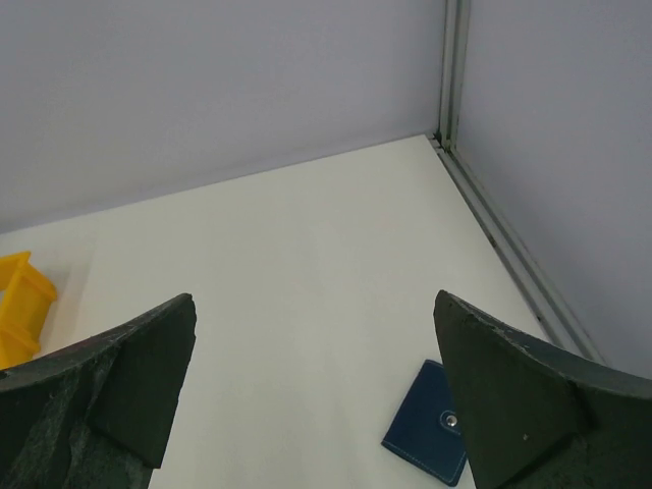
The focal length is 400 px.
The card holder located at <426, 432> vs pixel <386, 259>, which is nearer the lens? The card holder located at <426, 432>
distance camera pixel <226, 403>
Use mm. 455 mm
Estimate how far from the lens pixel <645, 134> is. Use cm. 33.6 cm
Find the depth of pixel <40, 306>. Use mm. 579 mm
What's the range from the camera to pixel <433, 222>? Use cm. 59.0 cm
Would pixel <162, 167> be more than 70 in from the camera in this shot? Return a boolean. False
